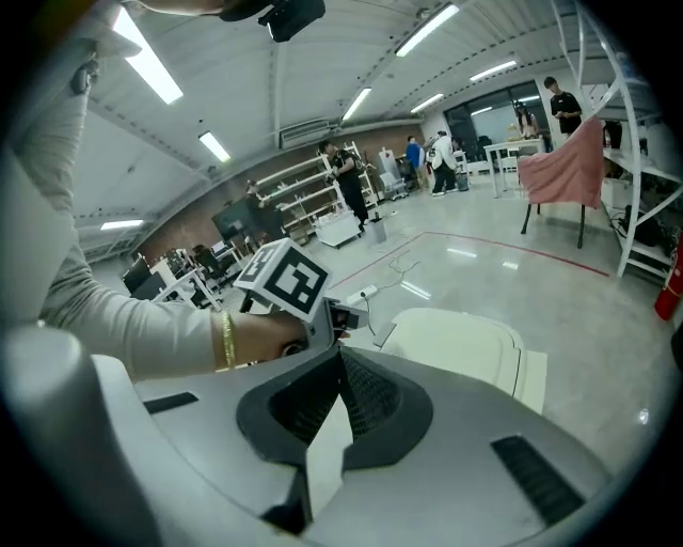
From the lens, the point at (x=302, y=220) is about 402 centimetres away.
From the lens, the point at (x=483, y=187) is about 235 centimetres away.
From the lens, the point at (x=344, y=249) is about 221 centimetres away.
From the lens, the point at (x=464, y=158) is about 256 centimetres away.
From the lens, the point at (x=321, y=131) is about 345 centimetres away.
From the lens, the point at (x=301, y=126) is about 302 centimetres away.
